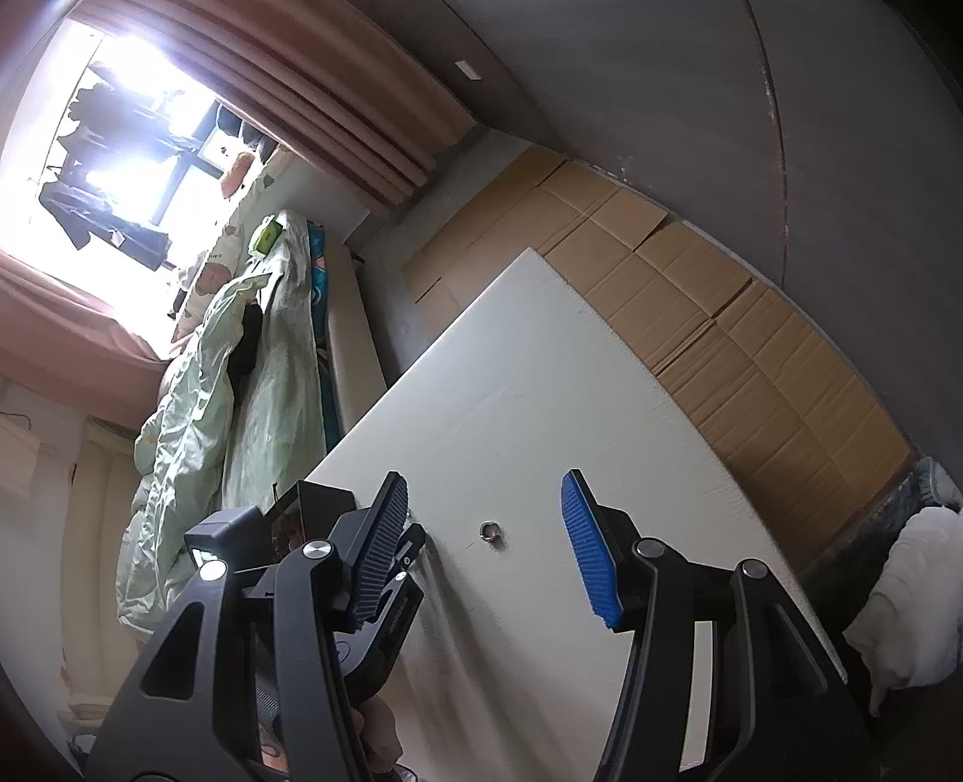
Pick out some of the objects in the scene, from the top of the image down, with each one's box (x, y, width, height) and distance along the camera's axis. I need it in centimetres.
brown cardboard sheet: [403, 147, 508, 421], 79.0 cm
light green blanket: [116, 213, 209, 428], 64.0 cm
bright green object: [249, 215, 34, 44], 105.4 cm
small metal ring: [479, 520, 24, 24], 22.9 cm

